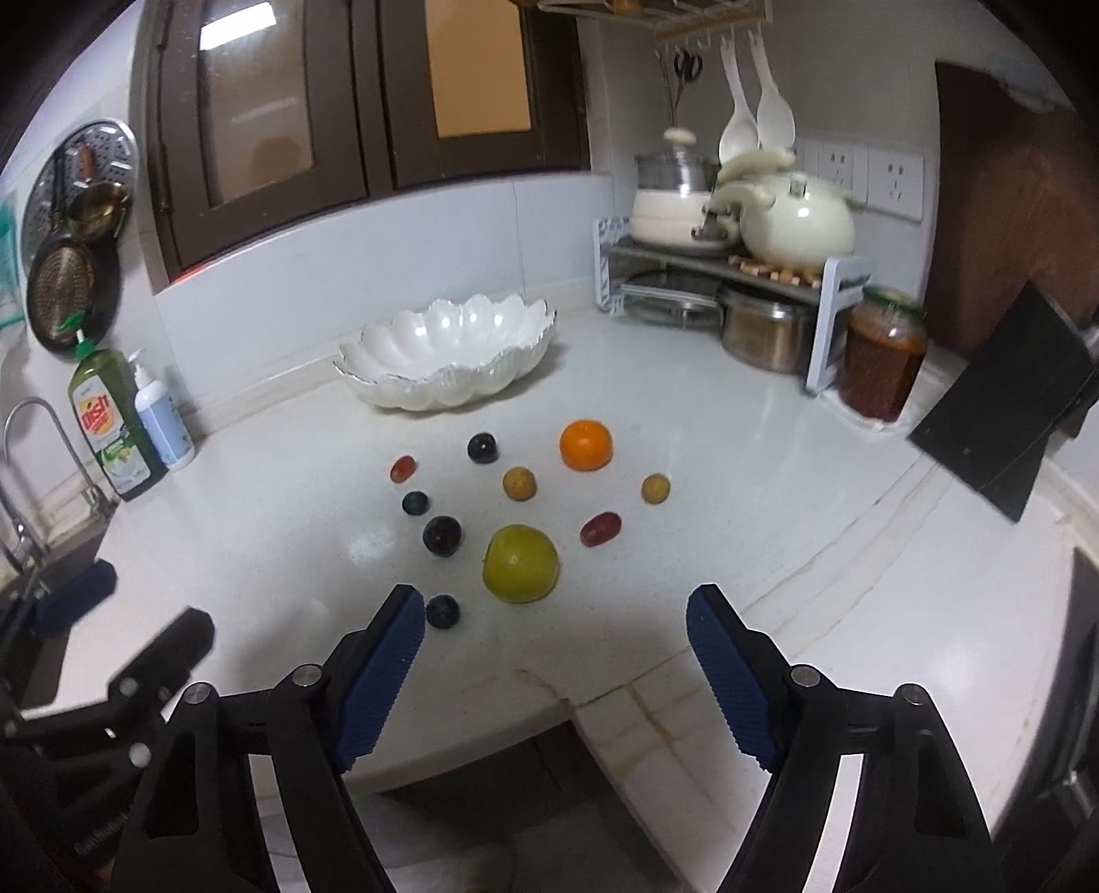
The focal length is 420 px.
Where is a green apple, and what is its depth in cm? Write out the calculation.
Pixel: (520, 564)
Edge pixels: (512, 603), (531, 527)
Span in pixels = √((531 - 512)² + (603 - 527)²) = 78 px
True span ≈ 4.8 cm
Depth = focal length · true span / span in pixels = 420 · 4.8 / 78 = 25.8 cm
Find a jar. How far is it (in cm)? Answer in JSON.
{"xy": [883, 361], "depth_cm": 34.1}
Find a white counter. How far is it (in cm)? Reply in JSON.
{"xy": [289, 550], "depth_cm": 30.7}
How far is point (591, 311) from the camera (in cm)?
71.5
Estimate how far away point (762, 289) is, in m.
0.456
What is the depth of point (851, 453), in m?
0.351
